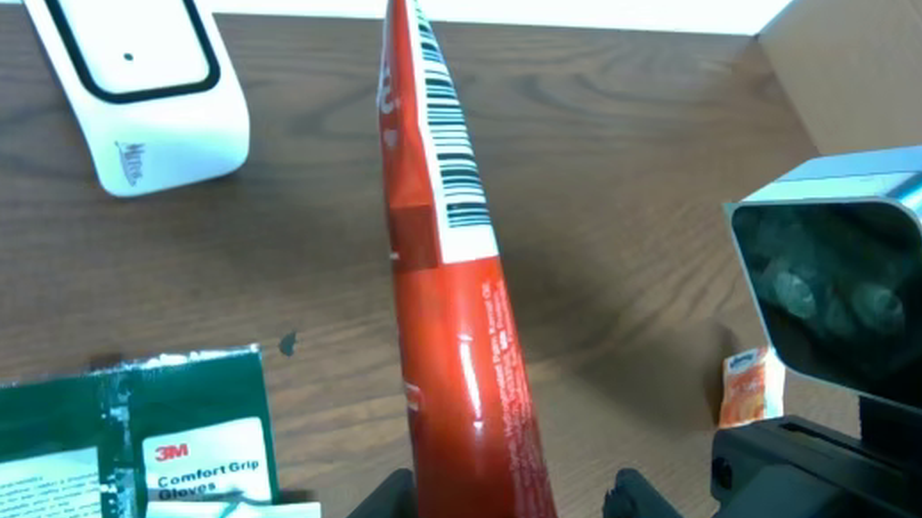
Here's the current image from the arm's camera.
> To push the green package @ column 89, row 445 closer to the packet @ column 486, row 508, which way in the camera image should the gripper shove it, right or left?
Right.
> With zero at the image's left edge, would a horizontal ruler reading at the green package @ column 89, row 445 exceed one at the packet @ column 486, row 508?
No.
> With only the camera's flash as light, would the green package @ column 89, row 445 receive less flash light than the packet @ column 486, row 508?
Yes.
